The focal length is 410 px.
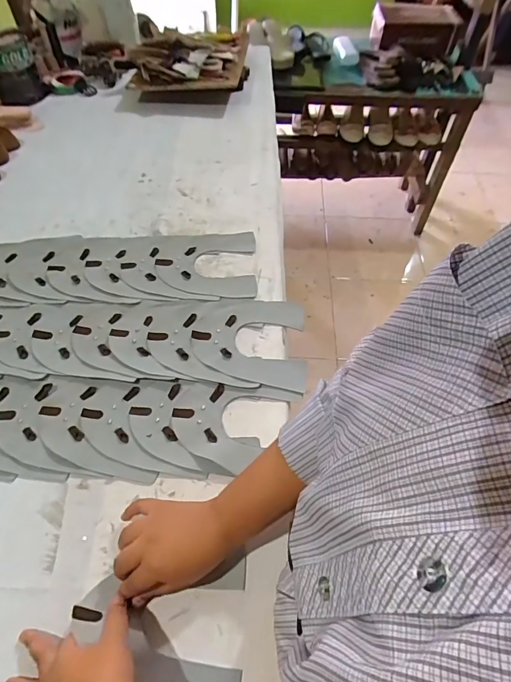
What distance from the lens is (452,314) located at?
19.5cm

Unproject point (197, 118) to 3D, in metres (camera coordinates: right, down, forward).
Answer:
(-0.133, -0.513, 0.946)

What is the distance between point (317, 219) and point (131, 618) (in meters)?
1.737

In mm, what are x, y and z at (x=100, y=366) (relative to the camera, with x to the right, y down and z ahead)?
(-209, 35, 554)

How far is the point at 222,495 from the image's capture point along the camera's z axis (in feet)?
1.321

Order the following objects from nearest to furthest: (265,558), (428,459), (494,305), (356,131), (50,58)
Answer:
(428,459) < (494,305) < (265,558) < (50,58) < (356,131)

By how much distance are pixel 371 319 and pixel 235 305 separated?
1.102m

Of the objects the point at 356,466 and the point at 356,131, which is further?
the point at 356,131

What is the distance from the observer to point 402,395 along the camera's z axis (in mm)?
209

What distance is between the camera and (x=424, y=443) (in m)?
0.188

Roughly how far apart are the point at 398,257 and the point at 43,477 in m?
1.688

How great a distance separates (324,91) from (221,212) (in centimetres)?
88.9

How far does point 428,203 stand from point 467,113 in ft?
1.114

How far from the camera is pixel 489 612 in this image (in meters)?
0.137

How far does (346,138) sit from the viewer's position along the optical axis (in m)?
1.568

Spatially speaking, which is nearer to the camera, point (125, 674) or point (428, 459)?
point (428, 459)

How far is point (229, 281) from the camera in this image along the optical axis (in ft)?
2.136

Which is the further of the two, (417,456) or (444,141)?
(444,141)

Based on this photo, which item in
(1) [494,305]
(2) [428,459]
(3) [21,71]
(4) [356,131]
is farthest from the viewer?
(4) [356,131]

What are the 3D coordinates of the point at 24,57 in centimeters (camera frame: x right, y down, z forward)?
(-53.8, -65.9, 95.6)

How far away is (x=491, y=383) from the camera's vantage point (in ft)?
0.576

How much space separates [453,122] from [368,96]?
37.2cm

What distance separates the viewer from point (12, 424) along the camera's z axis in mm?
510
